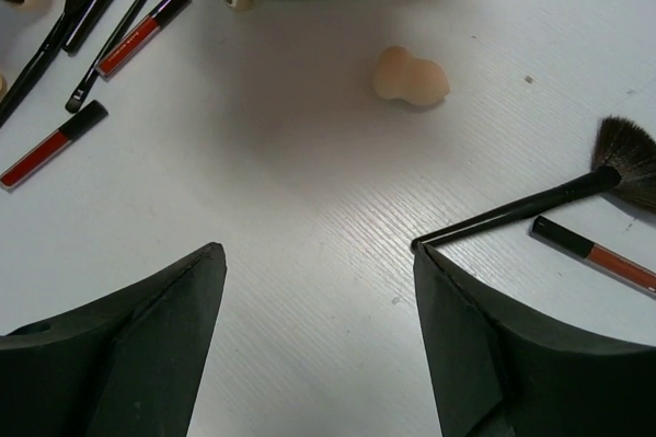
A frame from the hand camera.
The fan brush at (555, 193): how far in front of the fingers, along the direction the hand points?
11.4 cm.
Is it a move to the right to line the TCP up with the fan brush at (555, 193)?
Yes.
